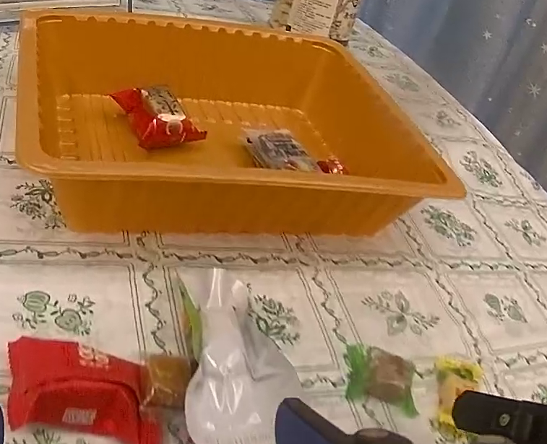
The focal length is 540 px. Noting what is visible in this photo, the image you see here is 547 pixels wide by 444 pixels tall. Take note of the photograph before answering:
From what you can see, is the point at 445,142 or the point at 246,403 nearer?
the point at 246,403

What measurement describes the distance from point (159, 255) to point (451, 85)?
3.027 feet

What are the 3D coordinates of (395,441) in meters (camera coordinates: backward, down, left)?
(-0.096, 0.041, -0.025)

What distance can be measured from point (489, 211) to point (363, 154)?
0.477 feet

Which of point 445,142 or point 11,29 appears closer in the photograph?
point 11,29

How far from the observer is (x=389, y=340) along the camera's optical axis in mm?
298

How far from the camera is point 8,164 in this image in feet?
1.023

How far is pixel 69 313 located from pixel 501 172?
0.461 metres

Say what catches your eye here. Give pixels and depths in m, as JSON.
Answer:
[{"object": "red pack", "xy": [83, 401], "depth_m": 0.187}, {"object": "orange tray", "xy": [249, 213], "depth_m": 0.308}, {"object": "red snack", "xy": [159, 119], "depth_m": 0.348}, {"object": "white pouch", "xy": [238, 390], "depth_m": 0.203}]

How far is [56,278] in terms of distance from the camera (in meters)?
0.254

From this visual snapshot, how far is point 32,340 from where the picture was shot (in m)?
0.203

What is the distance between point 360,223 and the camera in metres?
0.350

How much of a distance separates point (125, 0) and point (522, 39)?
36.97 inches

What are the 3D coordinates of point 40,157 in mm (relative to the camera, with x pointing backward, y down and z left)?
(-227, -31, 104)

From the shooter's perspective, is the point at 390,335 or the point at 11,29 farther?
the point at 11,29

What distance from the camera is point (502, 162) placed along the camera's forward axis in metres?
0.553

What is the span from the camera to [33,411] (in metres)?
0.174

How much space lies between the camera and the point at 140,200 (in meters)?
0.271
